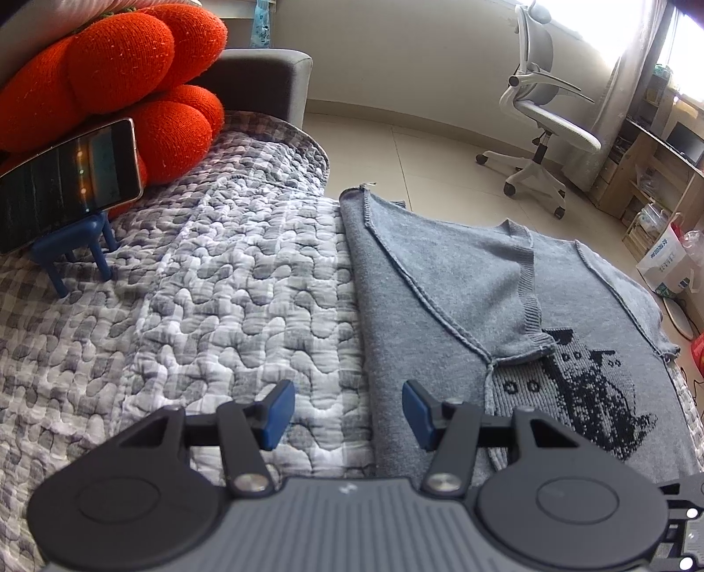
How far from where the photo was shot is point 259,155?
0.411m

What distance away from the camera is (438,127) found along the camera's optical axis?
183.4 cm

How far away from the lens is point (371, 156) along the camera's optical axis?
143.9 centimetres

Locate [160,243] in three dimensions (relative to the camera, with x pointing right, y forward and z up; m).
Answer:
(-0.181, 0.278, 0.065)

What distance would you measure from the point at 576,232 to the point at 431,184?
823 millimetres

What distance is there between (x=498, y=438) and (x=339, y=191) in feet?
3.944

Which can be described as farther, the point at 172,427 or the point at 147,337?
the point at 147,337

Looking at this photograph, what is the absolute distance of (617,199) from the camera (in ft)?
5.253

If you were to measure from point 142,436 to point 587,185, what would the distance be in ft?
8.332

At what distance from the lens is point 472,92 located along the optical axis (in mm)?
1632

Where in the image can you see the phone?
(66, 185)

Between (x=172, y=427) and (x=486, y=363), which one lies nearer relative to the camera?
(x=172, y=427)

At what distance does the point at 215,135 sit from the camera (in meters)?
0.398

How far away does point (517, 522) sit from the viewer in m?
0.045

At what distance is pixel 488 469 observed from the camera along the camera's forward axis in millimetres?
159

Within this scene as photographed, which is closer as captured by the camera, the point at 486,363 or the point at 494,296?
the point at 486,363

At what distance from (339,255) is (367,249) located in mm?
24

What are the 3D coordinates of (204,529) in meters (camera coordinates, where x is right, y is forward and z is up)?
(-0.025, 0.045, -0.039)
